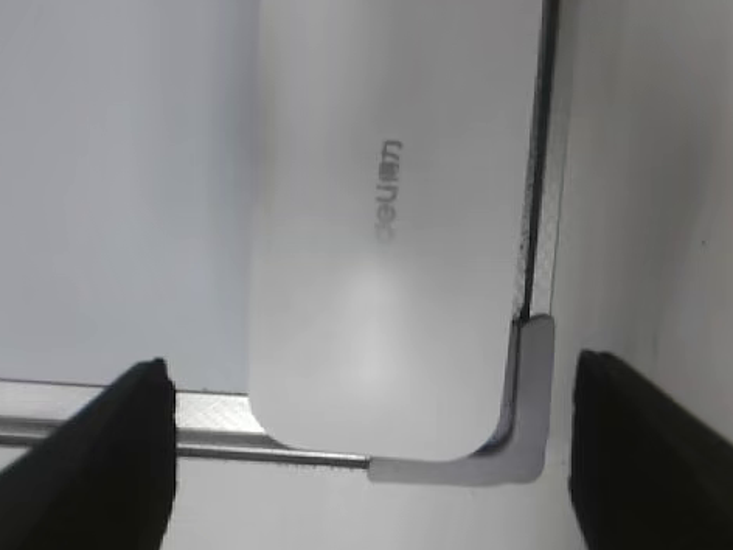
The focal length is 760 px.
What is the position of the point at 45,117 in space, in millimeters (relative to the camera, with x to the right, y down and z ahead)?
(-86, -42, 205)

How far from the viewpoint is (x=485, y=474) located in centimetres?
21.0

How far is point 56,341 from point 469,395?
118 mm

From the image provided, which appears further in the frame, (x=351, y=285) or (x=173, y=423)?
(x=351, y=285)

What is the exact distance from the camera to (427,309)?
6.94 inches

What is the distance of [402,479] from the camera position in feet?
0.69

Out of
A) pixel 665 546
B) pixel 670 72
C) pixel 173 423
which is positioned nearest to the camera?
pixel 665 546

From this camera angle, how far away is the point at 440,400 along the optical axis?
0.18 m

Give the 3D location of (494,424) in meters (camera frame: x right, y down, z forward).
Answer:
(0.031, 0.036, 0.186)

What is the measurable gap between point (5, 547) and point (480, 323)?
121 mm

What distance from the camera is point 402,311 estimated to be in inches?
6.95

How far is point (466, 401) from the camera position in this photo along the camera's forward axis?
183mm

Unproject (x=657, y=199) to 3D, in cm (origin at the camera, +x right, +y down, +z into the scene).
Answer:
(7.9, -2.0, 20.6)

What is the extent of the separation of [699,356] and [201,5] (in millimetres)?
166

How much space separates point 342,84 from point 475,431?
0.290 ft

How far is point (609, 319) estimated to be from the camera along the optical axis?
214mm

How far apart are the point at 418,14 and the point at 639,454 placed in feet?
0.35

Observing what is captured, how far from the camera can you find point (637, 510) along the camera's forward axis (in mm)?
98

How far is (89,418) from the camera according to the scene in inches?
3.83

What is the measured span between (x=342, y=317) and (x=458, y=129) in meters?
0.05

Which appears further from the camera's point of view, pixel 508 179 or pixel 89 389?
pixel 89 389

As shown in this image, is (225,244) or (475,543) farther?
(475,543)

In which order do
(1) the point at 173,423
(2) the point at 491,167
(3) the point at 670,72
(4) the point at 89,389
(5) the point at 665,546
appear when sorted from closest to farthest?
(5) the point at 665,546, (1) the point at 173,423, (2) the point at 491,167, (3) the point at 670,72, (4) the point at 89,389
